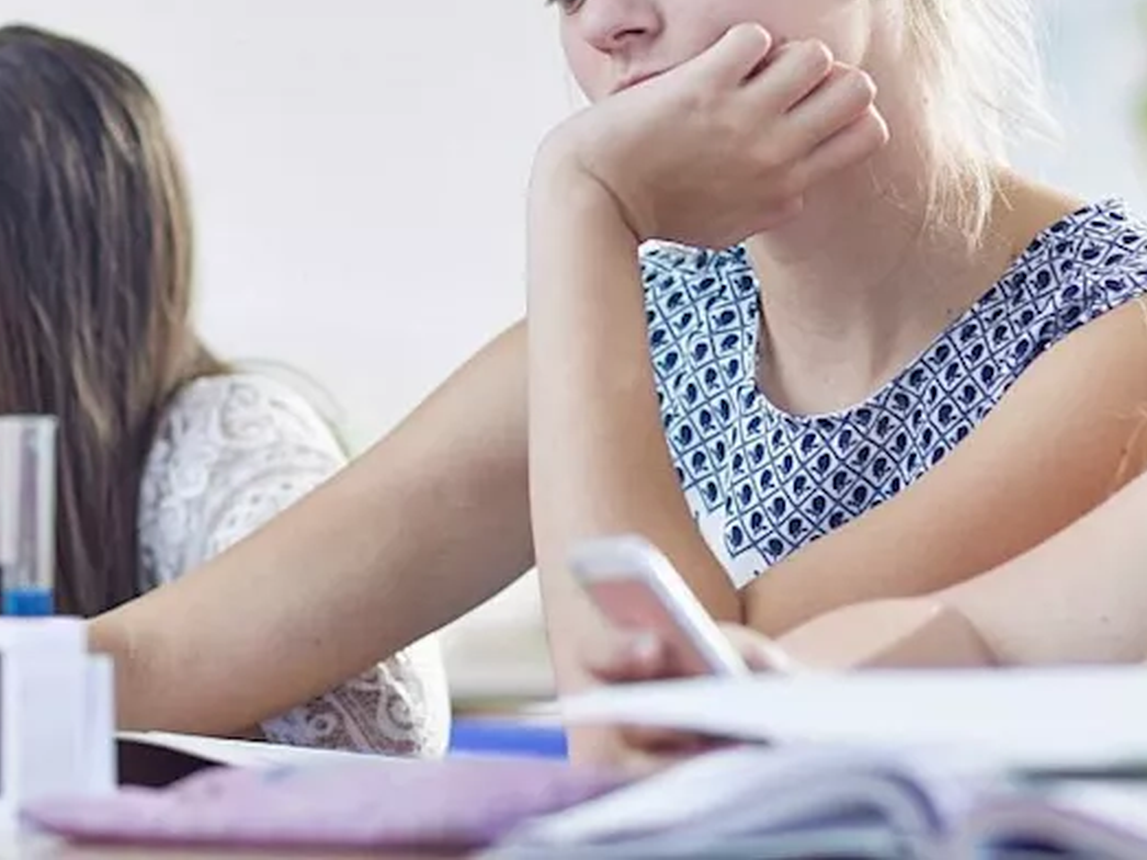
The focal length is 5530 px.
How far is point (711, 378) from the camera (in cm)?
287.1
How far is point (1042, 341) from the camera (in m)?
2.73
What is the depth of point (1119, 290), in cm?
271.7
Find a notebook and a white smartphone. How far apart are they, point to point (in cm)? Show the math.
Notebook: at (1099, 720), depth ≈ 197.0 cm
White smartphone: at (650, 600), depth ≈ 215.7 cm
Difference across the image ≈ 17.4 cm
Depth difference = 215.7 - 197.0 = 18.7 cm
Distance = sqrt(difference across the image^2 + depth difference^2) = sqrt(17.4^2 + 18.7^2) = 25.5 cm
